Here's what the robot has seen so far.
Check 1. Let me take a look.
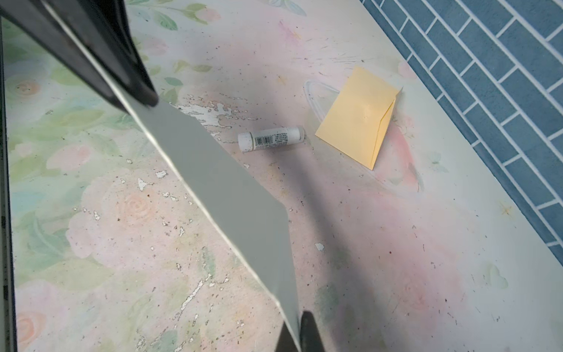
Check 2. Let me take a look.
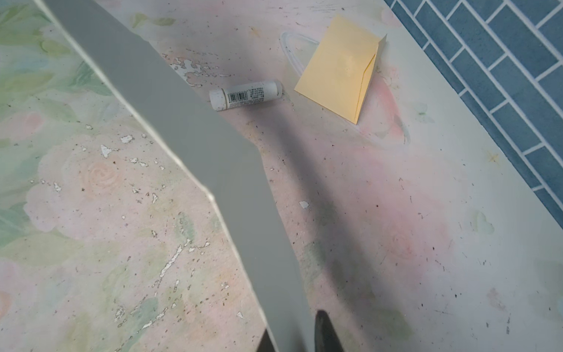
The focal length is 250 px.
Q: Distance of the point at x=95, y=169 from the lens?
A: 0.288 m.
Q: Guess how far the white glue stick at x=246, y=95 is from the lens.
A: 0.344 m.
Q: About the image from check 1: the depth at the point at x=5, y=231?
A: 0.278 m.
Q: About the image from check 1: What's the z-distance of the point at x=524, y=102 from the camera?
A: 0.423 m.
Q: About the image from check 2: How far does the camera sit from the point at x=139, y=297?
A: 0.249 m.
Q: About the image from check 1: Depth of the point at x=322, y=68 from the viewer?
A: 0.502 m.
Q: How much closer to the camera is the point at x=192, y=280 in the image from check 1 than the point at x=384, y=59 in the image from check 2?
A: 0.191 m.
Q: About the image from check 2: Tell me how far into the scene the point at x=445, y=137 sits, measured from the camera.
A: 0.427 m.
